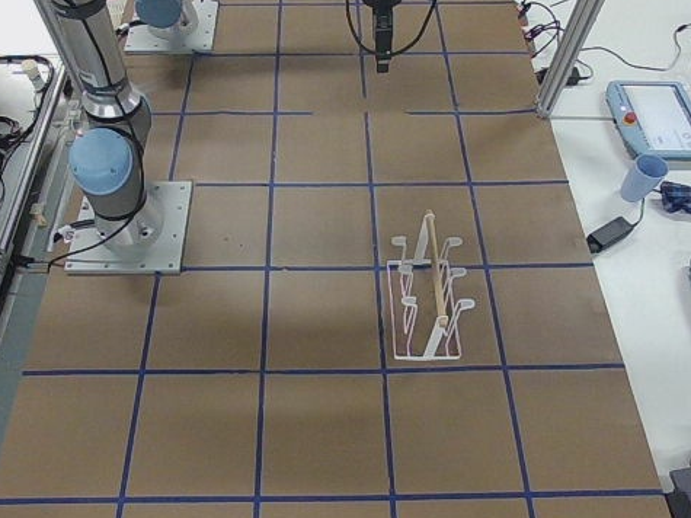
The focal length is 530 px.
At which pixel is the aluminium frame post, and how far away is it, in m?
(581, 34), 1.196 m
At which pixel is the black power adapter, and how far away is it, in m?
(598, 240), 1.275 m
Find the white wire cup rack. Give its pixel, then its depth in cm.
(426, 313), 112.0 cm
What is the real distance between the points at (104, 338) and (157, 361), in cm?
12.7
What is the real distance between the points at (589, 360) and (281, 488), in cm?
65.3
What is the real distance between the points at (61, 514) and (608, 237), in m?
1.31
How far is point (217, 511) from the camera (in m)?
0.93
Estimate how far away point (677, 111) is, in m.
1.49
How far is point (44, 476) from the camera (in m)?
0.96
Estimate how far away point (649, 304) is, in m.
1.22
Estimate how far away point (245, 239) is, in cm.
122.1
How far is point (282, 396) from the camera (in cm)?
103.5
